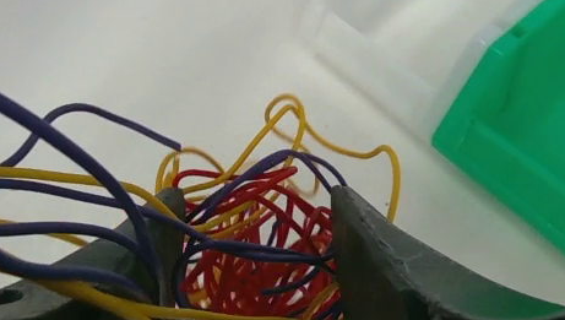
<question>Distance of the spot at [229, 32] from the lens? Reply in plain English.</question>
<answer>The z-distance from the camera to the spot at [229, 32] is 42 cm.</answer>
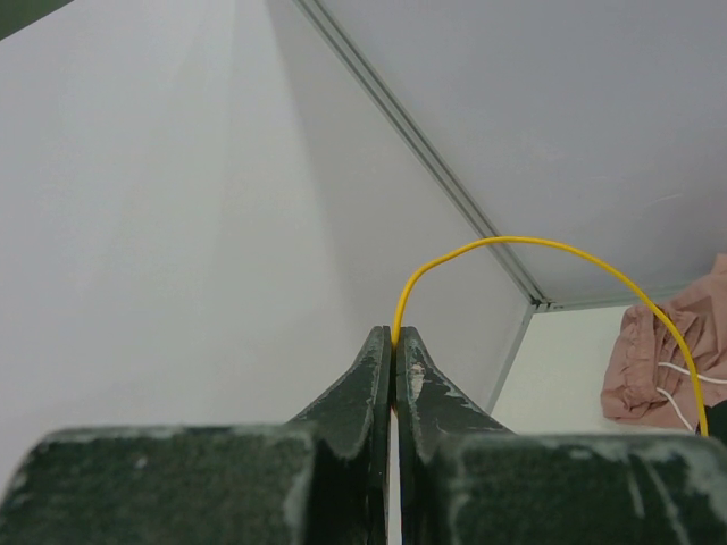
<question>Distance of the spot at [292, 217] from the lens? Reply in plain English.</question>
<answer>The z-distance from the camera to the spot at [292, 217] is 80 cm.</answer>
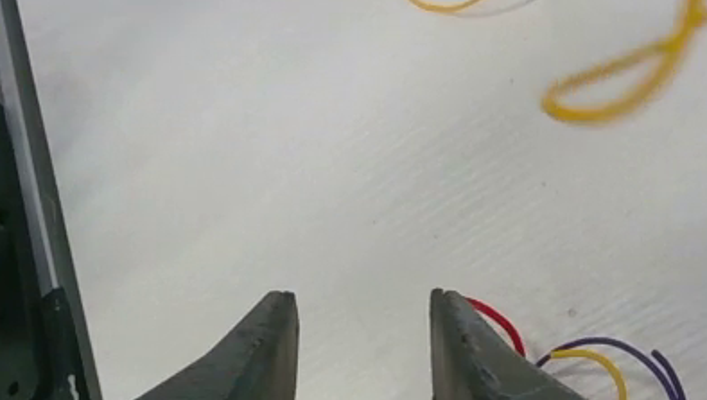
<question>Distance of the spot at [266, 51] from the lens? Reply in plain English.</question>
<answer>The z-distance from the camera to the spot at [266, 51] is 36 cm.</answer>
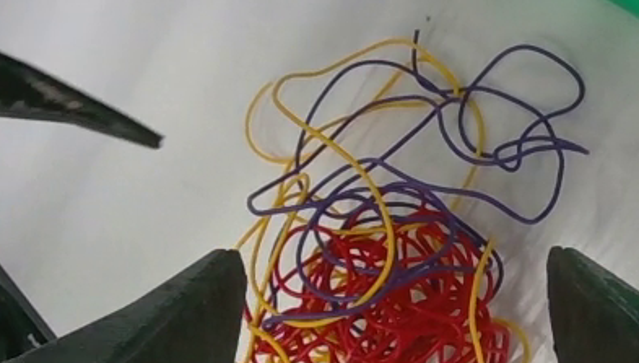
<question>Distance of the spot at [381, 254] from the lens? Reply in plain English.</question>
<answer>The z-distance from the camera to the spot at [381, 254] is 25 cm.</answer>
